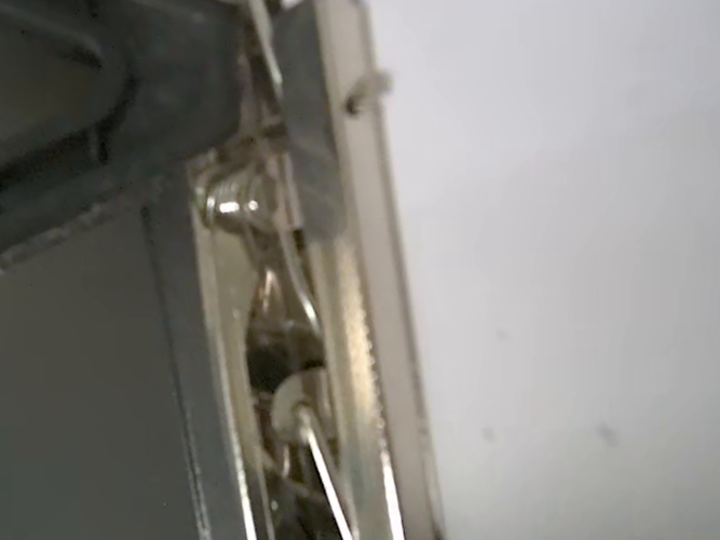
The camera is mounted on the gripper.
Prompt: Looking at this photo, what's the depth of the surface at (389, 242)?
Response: 7.6 cm

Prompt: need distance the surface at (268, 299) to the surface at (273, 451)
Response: 1.9 cm

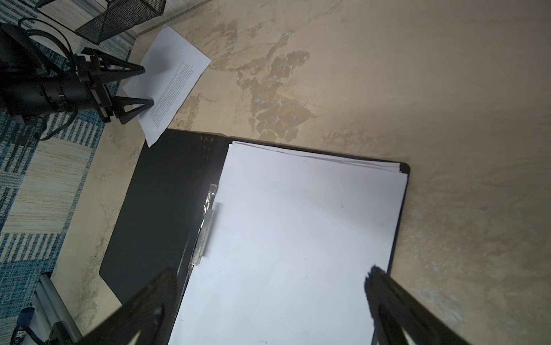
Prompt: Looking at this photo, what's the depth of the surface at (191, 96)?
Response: 38.6 cm

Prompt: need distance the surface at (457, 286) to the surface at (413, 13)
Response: 25.2 cm

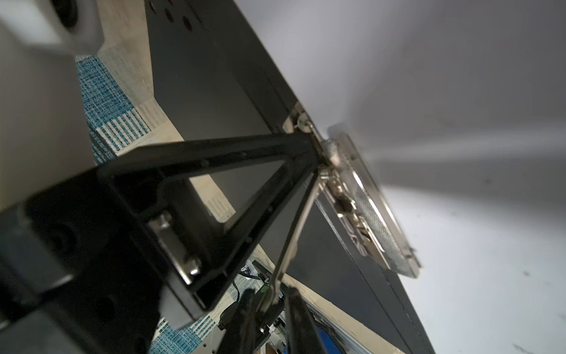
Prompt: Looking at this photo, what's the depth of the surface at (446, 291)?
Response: 10.9 cm

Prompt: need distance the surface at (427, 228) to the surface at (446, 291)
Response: 3.9 cm

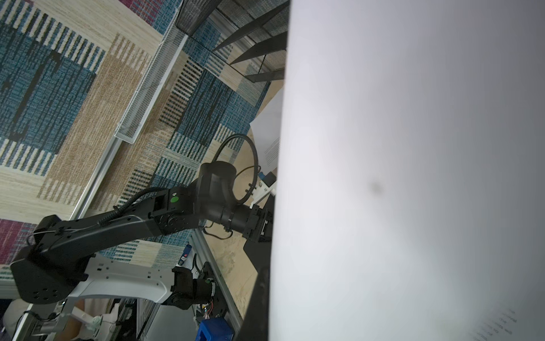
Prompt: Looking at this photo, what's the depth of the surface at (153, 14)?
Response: 62.3 cm

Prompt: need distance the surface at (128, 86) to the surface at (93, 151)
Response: 22.9 cm

